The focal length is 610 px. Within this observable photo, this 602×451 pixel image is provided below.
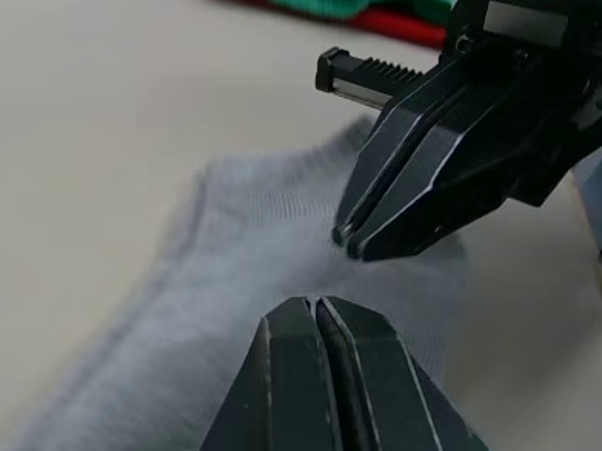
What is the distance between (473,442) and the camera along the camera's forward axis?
0.064 m

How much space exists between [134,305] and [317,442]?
0.101 meters

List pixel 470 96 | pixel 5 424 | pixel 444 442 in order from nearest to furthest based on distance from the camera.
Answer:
pixel 444 442
pixel 5 424
pixel 470 96

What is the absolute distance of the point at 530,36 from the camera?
0.531 feet

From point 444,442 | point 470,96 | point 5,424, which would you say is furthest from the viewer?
point 470,96

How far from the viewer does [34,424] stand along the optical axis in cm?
11.3

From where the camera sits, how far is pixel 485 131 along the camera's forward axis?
0.464 ft

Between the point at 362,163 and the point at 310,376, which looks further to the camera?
the point at 362,163

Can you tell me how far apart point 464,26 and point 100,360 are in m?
0.130

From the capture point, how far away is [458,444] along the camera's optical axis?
6.4 cm

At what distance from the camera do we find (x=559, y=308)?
8.19 inches

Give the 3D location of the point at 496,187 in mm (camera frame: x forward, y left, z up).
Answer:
(145, -45, 9)

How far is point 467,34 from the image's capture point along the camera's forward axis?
6.83 inches

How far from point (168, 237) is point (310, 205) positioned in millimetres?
52

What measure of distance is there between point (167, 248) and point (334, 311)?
0.319ft

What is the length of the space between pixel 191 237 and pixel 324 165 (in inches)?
2.60

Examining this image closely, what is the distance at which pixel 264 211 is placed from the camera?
0.197m

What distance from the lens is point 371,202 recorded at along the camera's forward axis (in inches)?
5.14

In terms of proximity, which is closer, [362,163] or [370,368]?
[370,368]

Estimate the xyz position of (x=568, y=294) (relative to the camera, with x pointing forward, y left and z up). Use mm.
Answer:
(217, -93, -24)

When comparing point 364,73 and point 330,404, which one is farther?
point 364,73

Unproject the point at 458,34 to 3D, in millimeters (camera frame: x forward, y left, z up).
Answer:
(176, -43, 53)

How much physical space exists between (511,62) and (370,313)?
107 mm
